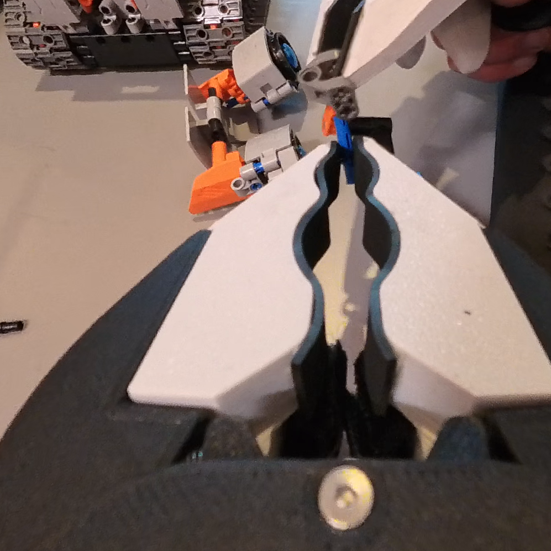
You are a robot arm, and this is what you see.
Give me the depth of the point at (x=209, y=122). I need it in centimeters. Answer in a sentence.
The camera is 23.2 centimetres from the point at (x=209, y=122).
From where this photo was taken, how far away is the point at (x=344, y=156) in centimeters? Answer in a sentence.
That's 13.1 centimetres.
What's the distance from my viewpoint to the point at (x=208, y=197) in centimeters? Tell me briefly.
23.9 centimetres.
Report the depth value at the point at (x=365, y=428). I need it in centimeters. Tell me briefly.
Close to 16.6 centimetres.
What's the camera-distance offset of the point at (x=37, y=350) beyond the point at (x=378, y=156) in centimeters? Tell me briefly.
12.8 centimetres behind.
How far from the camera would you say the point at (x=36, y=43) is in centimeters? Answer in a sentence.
It's roughly 29.3 centimetres from the lens.
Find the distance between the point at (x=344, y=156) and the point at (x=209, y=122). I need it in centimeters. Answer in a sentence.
It comes to 12.4 centimetres.
